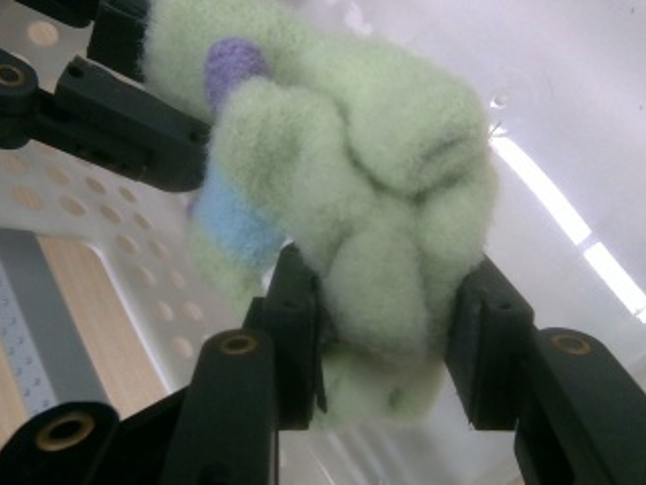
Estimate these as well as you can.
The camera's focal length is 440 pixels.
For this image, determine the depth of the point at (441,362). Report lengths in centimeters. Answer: Estimated at 9.1 cm.
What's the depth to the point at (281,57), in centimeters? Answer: About 8.8 cm.
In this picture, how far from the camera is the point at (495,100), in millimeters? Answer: 164 mm or so.
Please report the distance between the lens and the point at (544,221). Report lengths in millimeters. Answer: Estimated at 152 mm.
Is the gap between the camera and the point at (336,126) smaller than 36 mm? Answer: No.
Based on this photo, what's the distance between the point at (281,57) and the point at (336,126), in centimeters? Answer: About 2.0 cm, straight-line.
